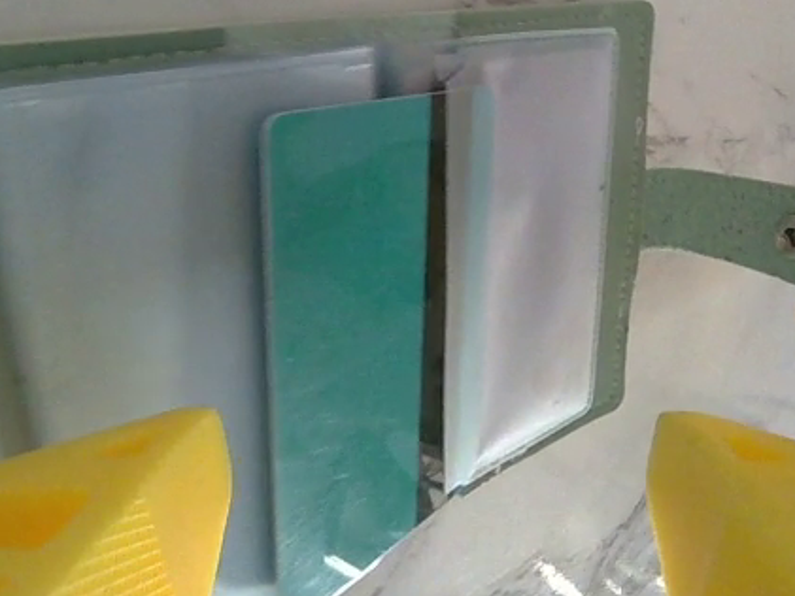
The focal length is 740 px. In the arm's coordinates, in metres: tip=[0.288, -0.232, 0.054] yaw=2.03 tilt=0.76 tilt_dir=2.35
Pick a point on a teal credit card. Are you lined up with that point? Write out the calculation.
Teal credit card: at (344, 357)
Going straight down, the gripper lands at: (319, 368)
Error right in the picture: about 0.005 m
Error up in the picture: about 0.000 m
Picture right, in the arm's axes = (cos(yaw), sin(yaw)) = (cos(2.03), sin(2.03)) = (-0.443, 0.896)
Picture up, in the arm's axes = (-sin(yaw), cos(yaw)) = (-0.896, -0.443)
Move = error right * picture right + error up * picture up = 0.005 * (-0.443, 0.896) + 0.000 * (-0.896, -0.443) = (-0.002, 0.004) m
Target = tip + move = (0.288, -0.232) + (-0.002, 0.004) = (0.286, -0.228) m
Distance to move = sqrt((-0.002)^2 + 0.004^2) = 0.004 m
Lined up (within 0.02 m)? 0.004 < 0.02, so yes
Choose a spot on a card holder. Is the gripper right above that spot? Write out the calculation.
Card holder: at (633, 131)
Going straight down, the gripper lands at: (319, 368)
Error right in the picture: about 0.095 m
Error up in the picture: about 0.025 m
Picture right, in the arm's axes = (cos(yaw), sin(yaw)) = (cos(2.03), sin(2.03)) = (-0.443, 0.896)
Picture up, in the arm's axes = (-sin(yaw), cos(yaw)) = (-0.896, -0.443)
Move = error right * picture right + error up * picture up = 0.095 * (-0.443, 0.896) + 0.025 * (-0.896, -0.443) = (-0.064, 0.074) m
Target = tip + move = (0.288, -0.232) + (-0.064, 0.074) = (0.224, -0.158) m
Distance to move = sqrt((-0.064)^2 + 0.074^2) = 0.098 m
Lined up (within 0.02 m)? 0.098 >= 0.02, so no
